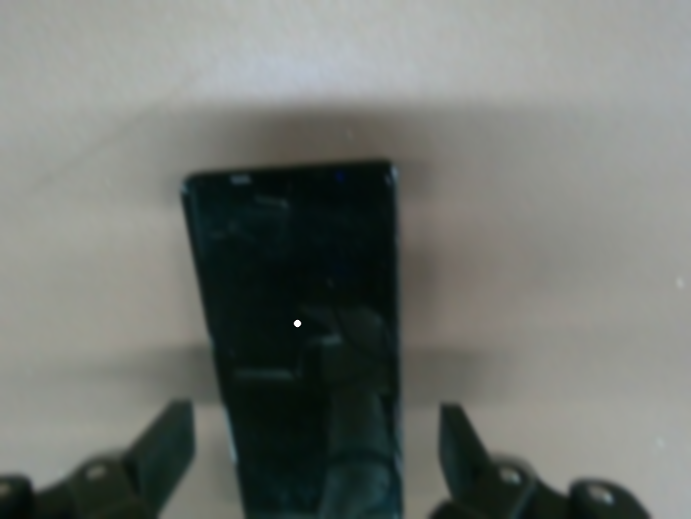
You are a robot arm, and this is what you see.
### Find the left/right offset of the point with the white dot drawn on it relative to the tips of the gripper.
Left 7 mm.

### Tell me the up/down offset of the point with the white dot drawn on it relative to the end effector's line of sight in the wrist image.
Up 40 mm.

